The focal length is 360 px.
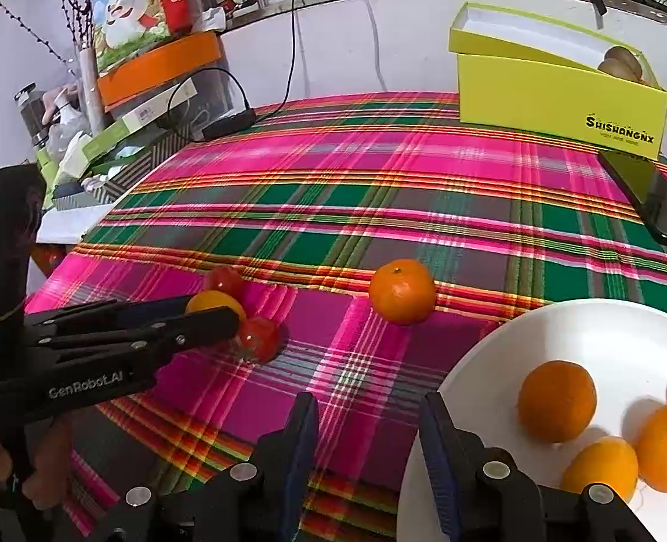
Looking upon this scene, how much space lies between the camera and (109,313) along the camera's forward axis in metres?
0.189

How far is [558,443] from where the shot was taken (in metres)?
0.118

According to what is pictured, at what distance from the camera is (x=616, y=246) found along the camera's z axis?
20.1 centimetres

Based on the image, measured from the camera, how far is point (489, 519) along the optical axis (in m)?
0.057

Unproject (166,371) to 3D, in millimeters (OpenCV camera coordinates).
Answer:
(-111, 62, 209)

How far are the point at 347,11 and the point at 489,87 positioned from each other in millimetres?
369

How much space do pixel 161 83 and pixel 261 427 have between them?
0.698m

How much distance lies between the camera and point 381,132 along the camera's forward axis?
42.5 cm

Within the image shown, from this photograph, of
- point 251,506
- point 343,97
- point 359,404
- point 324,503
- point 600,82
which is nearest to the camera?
point 251,506

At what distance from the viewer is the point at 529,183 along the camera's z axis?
0.279 metres

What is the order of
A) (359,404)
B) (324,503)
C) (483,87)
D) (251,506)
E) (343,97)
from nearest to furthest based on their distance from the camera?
1. (251,506)
2. (324,503)
3. (359,404)
4. (483,87)
5. (343,97)

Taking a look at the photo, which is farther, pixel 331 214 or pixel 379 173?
pixel 379 173

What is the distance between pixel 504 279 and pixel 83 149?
782 millimetres

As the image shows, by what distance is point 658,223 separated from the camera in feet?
0.648

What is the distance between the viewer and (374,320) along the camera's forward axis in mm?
201

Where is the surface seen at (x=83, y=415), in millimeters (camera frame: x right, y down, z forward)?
(-184, 95, 195)

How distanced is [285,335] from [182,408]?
0.077 meters

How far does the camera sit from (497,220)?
247mm

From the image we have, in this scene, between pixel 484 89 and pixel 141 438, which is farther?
pixel 484 89

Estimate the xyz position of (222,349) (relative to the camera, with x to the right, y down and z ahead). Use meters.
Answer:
(-0.070, 0.047, 0.211)

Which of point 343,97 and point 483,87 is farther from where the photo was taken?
point 343,97

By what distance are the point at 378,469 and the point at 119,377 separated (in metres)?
0.116

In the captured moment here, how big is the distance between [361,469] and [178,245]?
269 mm
